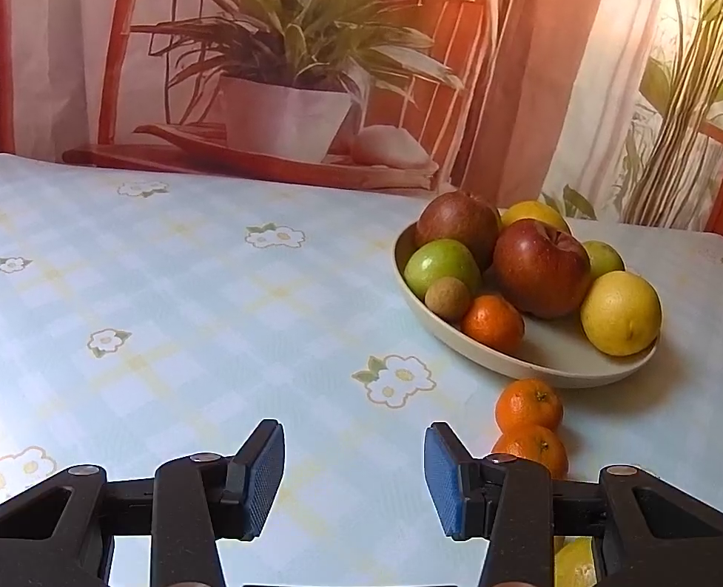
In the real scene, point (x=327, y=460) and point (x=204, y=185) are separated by 12.0 inches, point to point.
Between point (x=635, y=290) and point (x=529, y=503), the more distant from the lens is point (x=635, y=290).
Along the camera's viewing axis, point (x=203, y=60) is 20.8 inches out.
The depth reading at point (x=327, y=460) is 9.8 inches.
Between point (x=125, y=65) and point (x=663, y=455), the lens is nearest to point (x=663, y=455).
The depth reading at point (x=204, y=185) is 18.5 inches.
